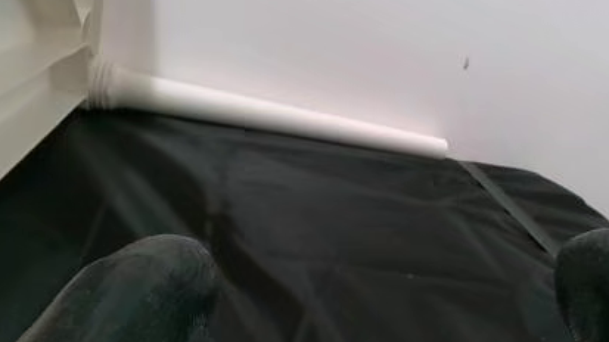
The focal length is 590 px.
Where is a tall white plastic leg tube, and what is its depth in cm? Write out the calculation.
Pixel: (118, 86)
Edges: (92, 82), (391, 151)
Size in the image = sqrt((391 - 92)^2 + (151 - 82)^2) = 307 px
Physical size: about 30.4 cm
Distance from the camera = focal length * physical size / size in the image = 590 * 30.4 / 307 = 58.4 cm
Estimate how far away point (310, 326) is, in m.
0.300
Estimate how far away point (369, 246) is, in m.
0.400
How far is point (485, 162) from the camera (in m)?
0.675
